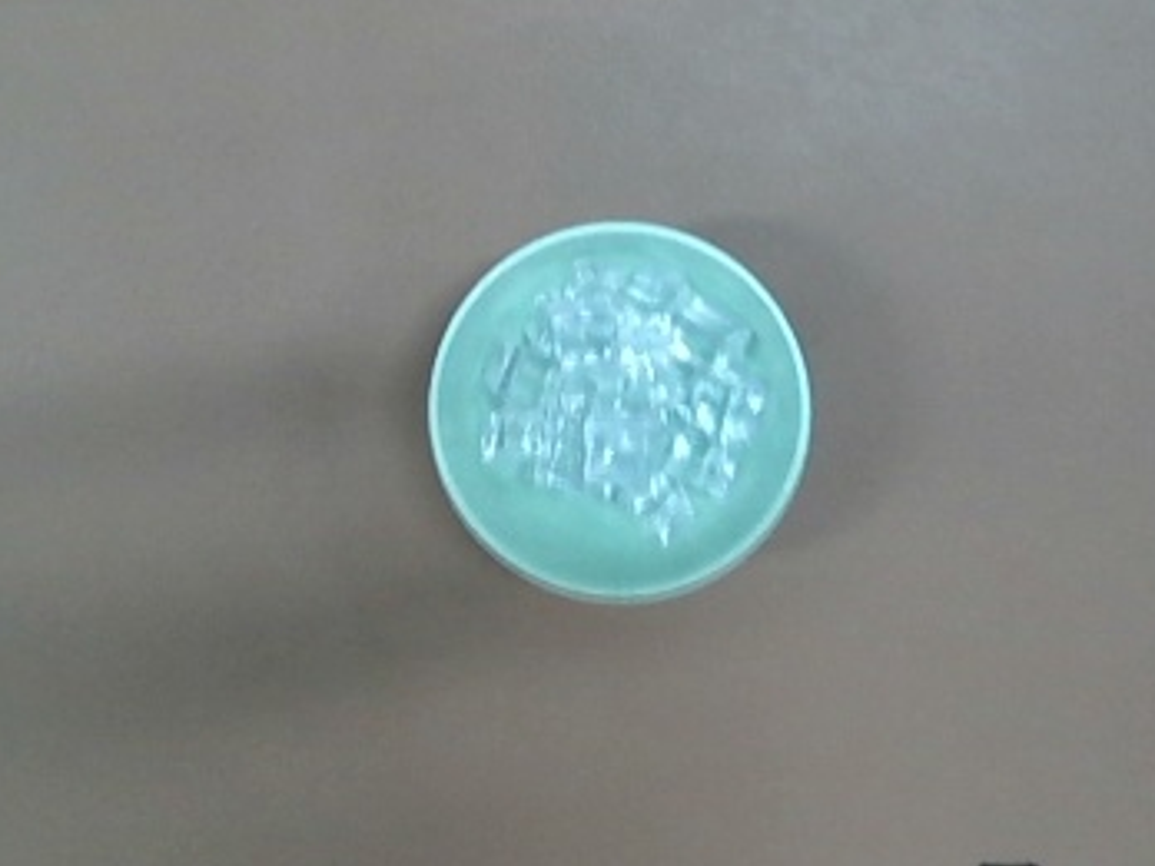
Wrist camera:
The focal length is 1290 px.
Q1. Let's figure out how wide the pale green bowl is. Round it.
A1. About 14 centimeters.

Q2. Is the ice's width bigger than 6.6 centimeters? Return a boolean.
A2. True

